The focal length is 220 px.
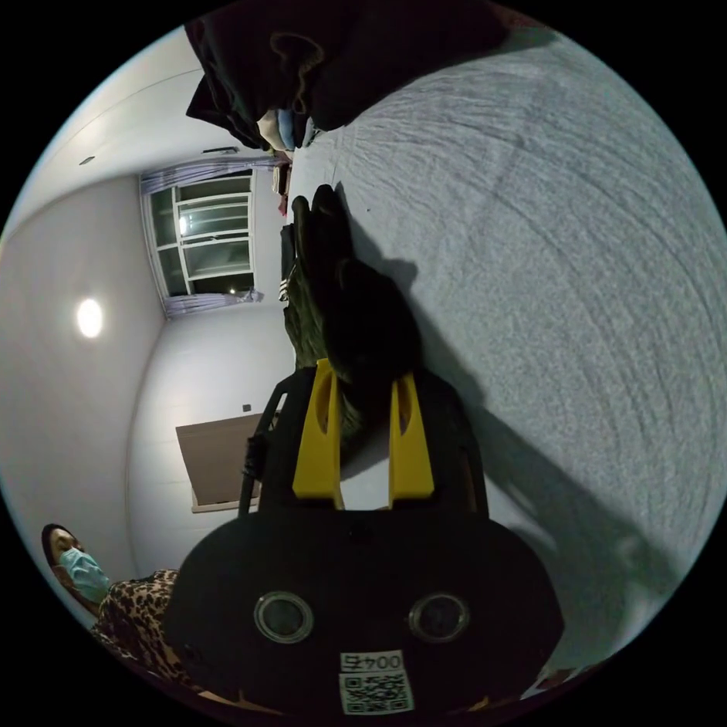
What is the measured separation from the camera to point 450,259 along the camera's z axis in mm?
107

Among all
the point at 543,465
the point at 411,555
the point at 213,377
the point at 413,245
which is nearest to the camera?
the point at 411,555

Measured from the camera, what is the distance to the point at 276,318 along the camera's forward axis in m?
3.755

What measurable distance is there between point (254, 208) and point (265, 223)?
13.07 inches

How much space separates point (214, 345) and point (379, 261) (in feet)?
12.812

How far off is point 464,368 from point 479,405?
2.1cm

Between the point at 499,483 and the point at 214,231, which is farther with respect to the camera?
the point at 214,231

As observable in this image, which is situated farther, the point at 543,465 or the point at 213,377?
the point at 213,377

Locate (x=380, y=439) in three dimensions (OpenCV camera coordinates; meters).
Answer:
(0.017, 0.079, 0.217)

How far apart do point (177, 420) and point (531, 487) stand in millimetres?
3543

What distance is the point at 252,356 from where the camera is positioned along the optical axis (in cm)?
317.7

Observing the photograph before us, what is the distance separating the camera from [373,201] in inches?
6.67

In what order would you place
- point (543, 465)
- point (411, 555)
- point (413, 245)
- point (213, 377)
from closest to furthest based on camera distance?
1. point (411, 555)
2. point (543, 465)
3. point (413, 245)
4. point (213, 377)

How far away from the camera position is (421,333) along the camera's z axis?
0.463 feet

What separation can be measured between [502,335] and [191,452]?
105.11 inches

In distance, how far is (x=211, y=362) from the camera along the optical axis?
9.678 feet

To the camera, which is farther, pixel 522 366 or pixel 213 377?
pixel 213 377

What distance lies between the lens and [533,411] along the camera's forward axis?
0.242 feet

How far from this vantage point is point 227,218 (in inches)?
108.21

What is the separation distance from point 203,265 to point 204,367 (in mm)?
1990

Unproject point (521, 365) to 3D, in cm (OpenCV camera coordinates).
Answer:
(6.8, 0.0, 7.8)

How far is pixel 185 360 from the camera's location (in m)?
2.849

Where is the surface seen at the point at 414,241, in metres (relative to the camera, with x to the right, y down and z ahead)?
(0.034, -0.083, 0.132)
